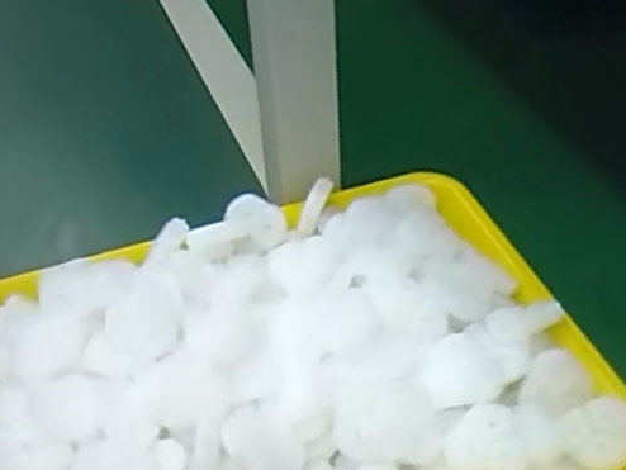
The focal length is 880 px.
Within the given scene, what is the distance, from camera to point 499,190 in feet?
3.426

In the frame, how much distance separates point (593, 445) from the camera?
0.417 metres

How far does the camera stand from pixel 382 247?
0.481m

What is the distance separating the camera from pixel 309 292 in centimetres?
45.1

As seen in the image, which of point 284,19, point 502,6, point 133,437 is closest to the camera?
point 133,437

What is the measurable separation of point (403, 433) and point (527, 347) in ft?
0.262

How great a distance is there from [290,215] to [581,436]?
0.228m

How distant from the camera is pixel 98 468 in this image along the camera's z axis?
38.8cm

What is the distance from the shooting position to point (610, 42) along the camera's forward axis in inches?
34.85

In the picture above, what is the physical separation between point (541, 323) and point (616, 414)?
6.2cm

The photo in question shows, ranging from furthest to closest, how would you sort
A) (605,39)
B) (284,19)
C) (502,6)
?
(502,6) → (605,39) → (284,19)

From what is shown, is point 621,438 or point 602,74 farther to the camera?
point 602,74

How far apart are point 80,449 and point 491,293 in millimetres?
226

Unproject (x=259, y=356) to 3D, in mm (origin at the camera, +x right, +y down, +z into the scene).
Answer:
(-26, 59, 421)

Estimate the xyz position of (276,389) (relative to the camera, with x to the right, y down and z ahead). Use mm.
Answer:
(-17, 73, 413)

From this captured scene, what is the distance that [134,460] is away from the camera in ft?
1.278

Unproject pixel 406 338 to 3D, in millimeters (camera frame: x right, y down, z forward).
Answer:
(46, 52, 438)

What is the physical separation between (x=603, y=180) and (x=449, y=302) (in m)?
0.549

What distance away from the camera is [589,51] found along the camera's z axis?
903 mm

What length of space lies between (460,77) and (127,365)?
72.7 cm

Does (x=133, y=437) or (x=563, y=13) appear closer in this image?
(x=133, y=437)

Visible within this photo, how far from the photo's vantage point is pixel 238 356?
42.1 centimetres

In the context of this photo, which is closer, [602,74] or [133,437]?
[133,437]
